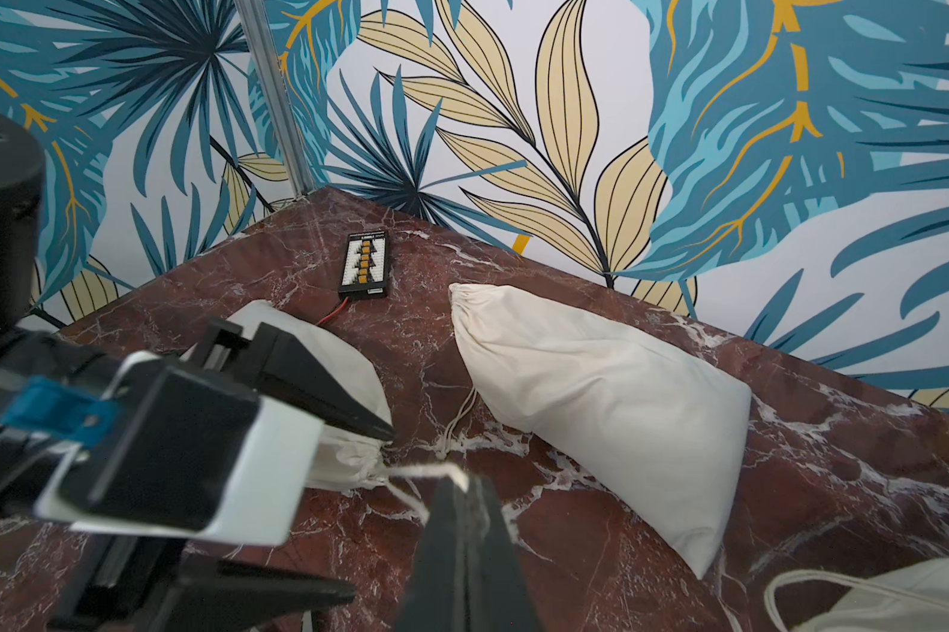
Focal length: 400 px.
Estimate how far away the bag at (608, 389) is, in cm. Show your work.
Real size ≈ 12.8 cm
Edges: (561, 450), (651, 336)
Size in pixels = √((651 − 561)² + (450 − 336)²) = 145 px
Distance from the camera = focal length × real size ÷ size in pixels = 400 × 12.8 ÷ 145 = 35.3 cm
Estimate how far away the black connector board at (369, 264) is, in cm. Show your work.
Real size ≈ 7.0 cm
Edges: (344, 264), (389, 265)
Size in pixels = √((389 − 344)² + (265 − 264)²) = 45 px
Distance from the camera = focal length × real size ÷ size in pixels = 400 × 7.0 ÷ 45 = 62.2 cm
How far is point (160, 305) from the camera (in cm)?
58.8
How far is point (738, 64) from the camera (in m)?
0.393
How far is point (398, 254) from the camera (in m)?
0.660
